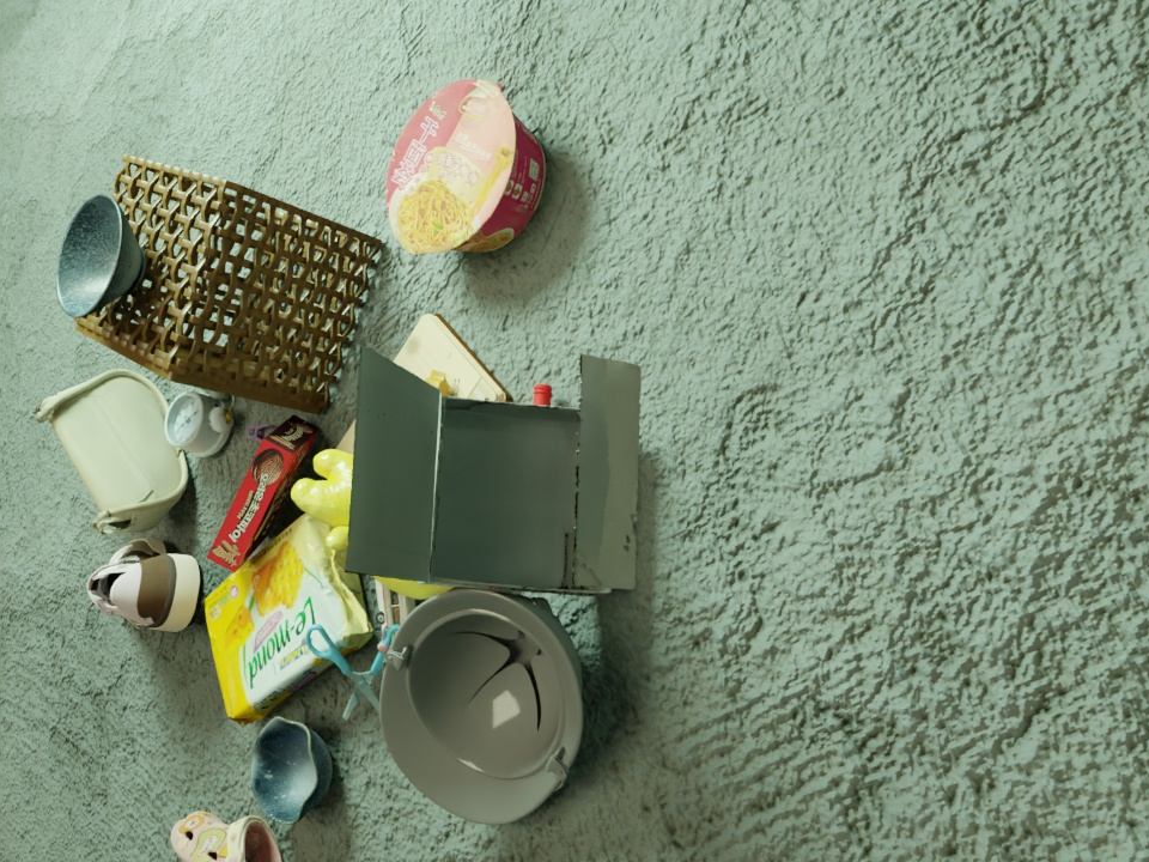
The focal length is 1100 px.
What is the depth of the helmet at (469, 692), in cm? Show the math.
Opposite edges: (485, 590), (485, 824)
Real size ~ 20.7 cm
Size in pixels = 824 - 590 = 234 px
Depth = focal length * real size / size in pixels = 1100 * 20.7 / 234 = 97.3 cm
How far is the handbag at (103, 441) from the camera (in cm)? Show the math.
Opposite edges: (77, 384), (154, 527)
Real size ~ 21.7 cm
Size in pixels = sqrt((154 - 77)**2 + (527 - 384)**2) = 162 px
Depth = focal length * real size / size in pixels = 1100 * 21.7 / 162 = 147.3 cm
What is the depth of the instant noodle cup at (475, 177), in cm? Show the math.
Opposite edges: (465, 79), (465, 251)
Real size ~ 17.5 cm
Size in pixels = 251 - 79 = 172 px
Depth = focal length * real size / size in pixels = 1100 * 17.5 / 172 = 111.9 cm
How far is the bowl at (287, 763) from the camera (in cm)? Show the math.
Opposite edges: (287, 719), (287, 824)
Real size ~ 11.3 cm
Size in pixels = 824 - 719 = 105 px
Depth = focal length * real size / size in pixels = 1100 * 11.3 / 105 = 118.4 cm
